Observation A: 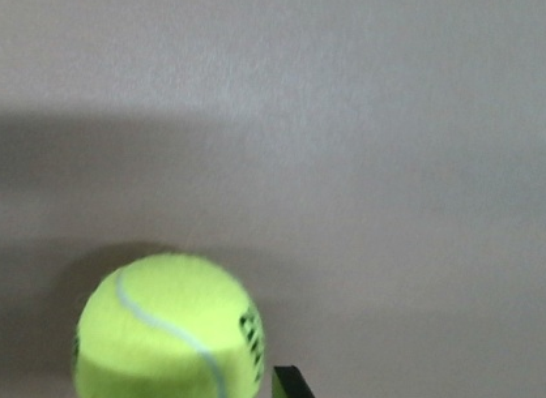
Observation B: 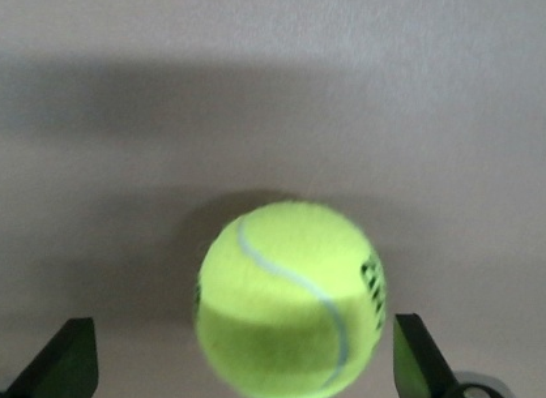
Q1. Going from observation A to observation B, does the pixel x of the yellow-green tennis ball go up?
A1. Yes

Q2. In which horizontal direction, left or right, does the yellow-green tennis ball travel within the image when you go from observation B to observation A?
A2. Left

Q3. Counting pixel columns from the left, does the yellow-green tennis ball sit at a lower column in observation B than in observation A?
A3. No

